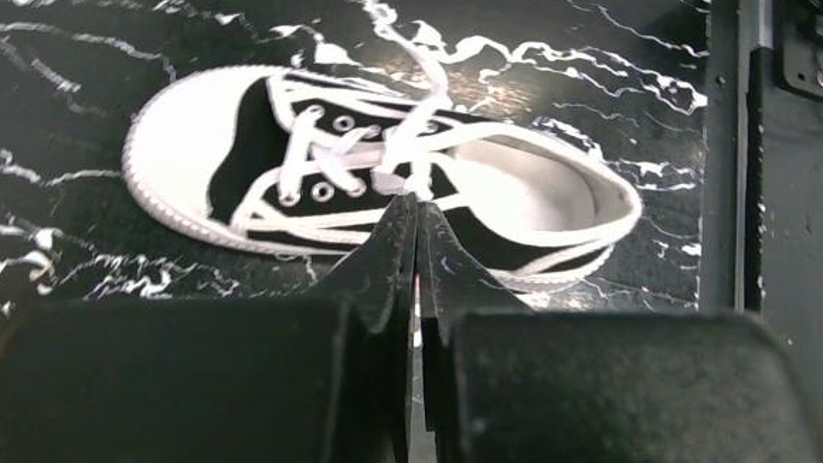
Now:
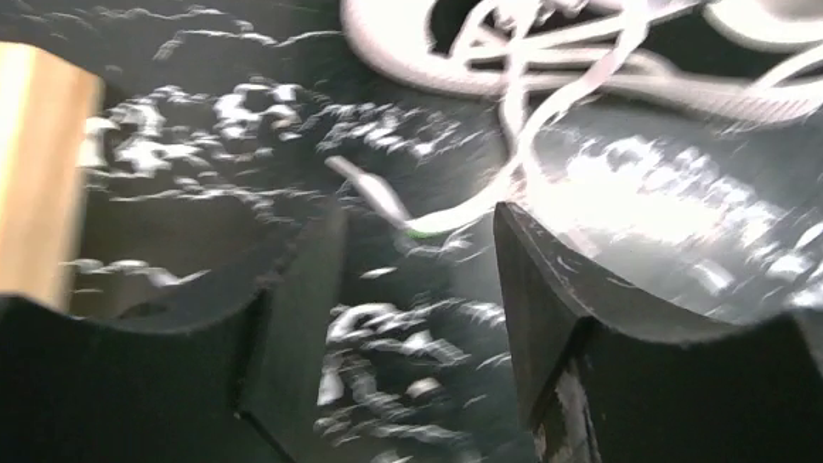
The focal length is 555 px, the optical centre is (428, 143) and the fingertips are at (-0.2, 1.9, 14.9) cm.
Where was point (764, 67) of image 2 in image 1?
[524, 261]
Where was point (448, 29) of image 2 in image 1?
[230, 196]
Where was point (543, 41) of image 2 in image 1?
[322, 221]
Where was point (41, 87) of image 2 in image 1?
out of view
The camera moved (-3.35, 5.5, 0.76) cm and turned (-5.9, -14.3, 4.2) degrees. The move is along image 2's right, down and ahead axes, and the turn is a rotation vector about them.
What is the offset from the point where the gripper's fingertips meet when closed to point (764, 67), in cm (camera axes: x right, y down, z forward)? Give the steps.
In image 1: (524, 261)
Lens distortion: small
Corrected for the turn = (524, 261) rotated by (5.9, 14.3, -4.2) degrees = (681, 196)
Parallax in y = 196 − 67 = 129 px
Pixels from centre = 196 − 143 = 53 px
Depth = (focal length × move down − pixels from centre × move ahead) / parallax = (555 × 5.5 − 53 × 0.76) / 129 = (3052.5 − 40.28) / 129 = 3012.22 / 129 = 23.4 cm
Right of the camera ≈ 14.4 cm
Down from the camera ≈ -3.3 cm
Offset = (right, down, depth) − fingertips = (14.4, -3.3, 23.4) − (-0.2, 1.9, 14.9) = (14.6, -5.2, 8.5) cm
Would the fingertips close on that exact spot? no
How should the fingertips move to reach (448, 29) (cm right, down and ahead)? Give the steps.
In image 1: (230, 196)
Lens distortion: small
Corrected for the turn = (230, 196) rotated by (5.9, 14.3, -4.2) degrees = (379, 146)
Parallax in y = 146 − 29 = 117 px
Pixels from centre = 146 − 143 = 3 px
Depth = (focal length × move down − pixels from centre × move ahead) / parallax = (555 × 5.5 − 3 × 0.76) / 117 = (3052.5 − 2.28) / 117 = 3050.22 / 117 = 26.1 cm
Right of the camera = (x − centre x) × depth / focal length = (448 − 428) × 26.1 / 555 = 0.9 cm
Down from the camera = (y − centre y) × depth / focal length = (29 − 143) × 26.1 / 555 = -5.4 cm
Offset = (right, down, depth) − fingertips = (0.9, -5.4, 26.1) − (-0.2, 1.9, 14.9) = (1.1, -7.3, 11.2) cm
Would the fingertips close on that exact spot? no
